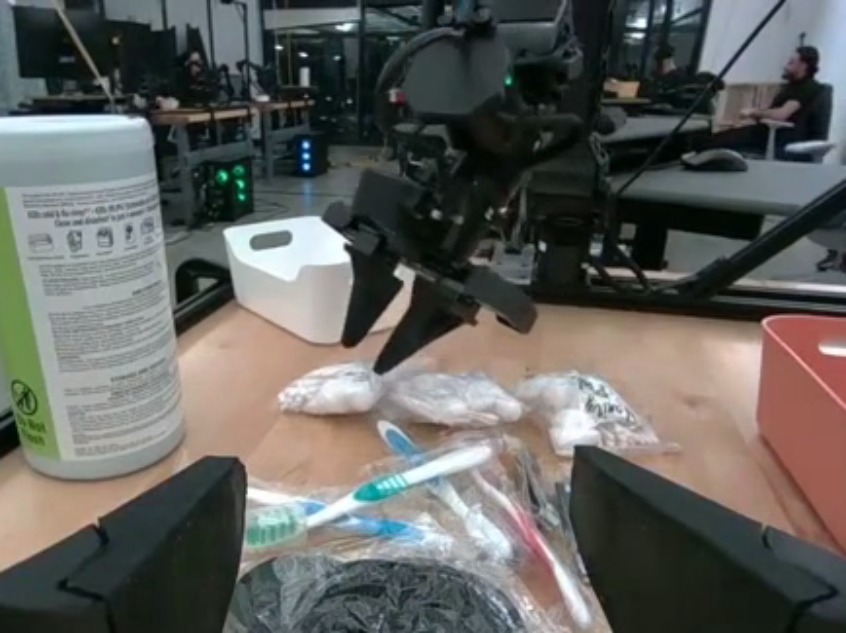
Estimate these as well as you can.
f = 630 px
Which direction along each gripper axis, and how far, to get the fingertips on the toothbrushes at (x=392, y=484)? right 1.5cm, down 13.7cm, forward 22.0cm
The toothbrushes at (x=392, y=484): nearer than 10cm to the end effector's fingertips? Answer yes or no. no
